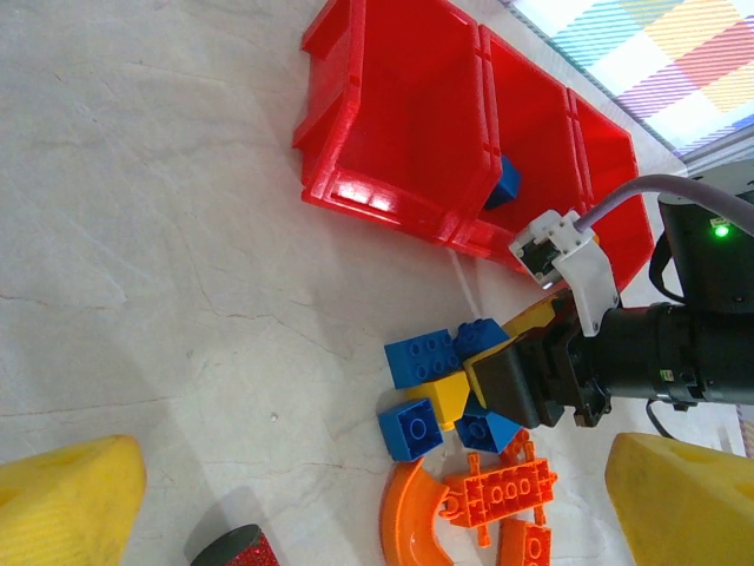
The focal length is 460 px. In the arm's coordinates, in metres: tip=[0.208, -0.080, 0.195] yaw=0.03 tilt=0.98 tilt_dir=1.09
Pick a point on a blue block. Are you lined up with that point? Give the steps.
Blue block: at (409, 425)
Going straight down, the gripper lands at: (157, 458)
Gap right in the picture ~ 0.147 m
Gap up in the picture ~ 0.021 m
Picture right, in the arm's axes = (cos(yaw), sin(yaw)) = (cos(0.03), sin(0.03)) = (1.000, 0.030)
Picture up, in the arm's axes = (-sin(yaw), cos(yaw)) = (-0.030, 1.000)
Move = gap right * picture right + gap up * picture up = 0.147 * (1.000, 0.030) + 0.021 * (-0.030, 1.000) = (0.146, 0.025) m
Goal = tip + move = (0.208, -0.080) + (0.146, 0.025) = (0.354, -0.055) m
Distance to move = sqrt(0.146**2 + 0.025**2) = 0.148 m
Lined up (within 0.02 m)? 0.148 >= 0.02, so no
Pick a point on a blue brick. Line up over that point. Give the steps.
Blue brick: at (485, 430)
Going straight down, the gripper lands at: (157, 458)
Gap right in the picture ~ 0.213 m
Gap up in the picture ~ 0.018 m
Picture right, in the arm's axes = (cos(yaw), sin(yaw)) = (cos(0.03), sin(0.03)) = (1.000, 0.030)
Picture up, in the arm's axes = (-sin(yaw), cos(yaw)) = (-0.030, 1.000)
Move = gap right * picture right + gap up * picture up = 0.213 * (1.000, 0.030) + 0.018 * (-0.030, 1.000) = (0.212, 0.024) m
Goal = tip + move = (0.208, -0.080) + (0.212, 0.024) = (0.420, -0.056) m
Distance to move = sqrt(0.212**2 + 0.024**2) = 0.213 m
Lined up already (within 0.02 m)? 0.213 >= 0.02, so no
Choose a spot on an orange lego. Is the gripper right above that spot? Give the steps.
Orange lego: at (415, 495)
Going straight down, the gripper lands at: (157, 458)
Gap right in the picture ~ 0.157 m
Gap up in the picture ~ -0.023 m
Picture right, in the arm's axes = (cos(yaw), sin(yaw)) = (cos(0.03), sin(0.03)) = (1.000, 0.030)
Picture up, in the arm's axes = (-sin(yaw), cos(yaw)) = (-0.030, 1.000)
Move = gap right * picture right + gap up * picture up = 0.157 * (1.000, 0.030) + (-0.023) * (-0.030, 1.000) = (0.158, -0.018) m
Goal = tip + move = (0.208, -0.080) + (0.158, -0.018) = (0.366, -0.098) m
Distance to move = sqrt(0.158**2 + (-0.018)**2) = 0.159 m
Lined up (within 0.02 m)? 0.159 >= 0.02, so no
